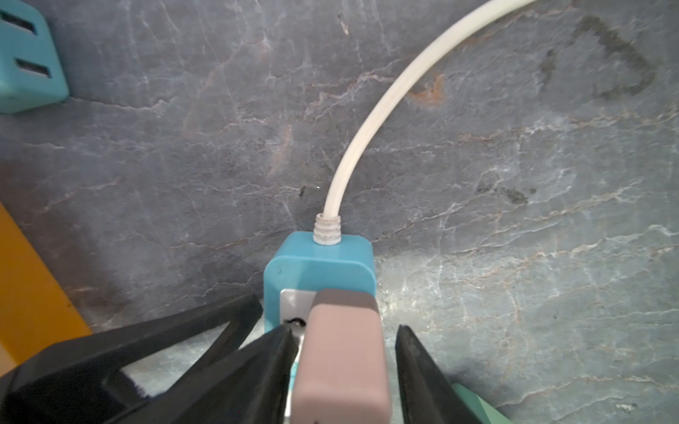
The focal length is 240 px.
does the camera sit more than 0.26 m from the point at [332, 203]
no
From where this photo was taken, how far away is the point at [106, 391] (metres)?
0.090 m
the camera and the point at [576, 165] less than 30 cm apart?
yes
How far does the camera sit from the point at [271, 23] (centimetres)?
11.2 cm
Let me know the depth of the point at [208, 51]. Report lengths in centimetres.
11.6 cm
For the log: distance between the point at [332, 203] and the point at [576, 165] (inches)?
4.7 in
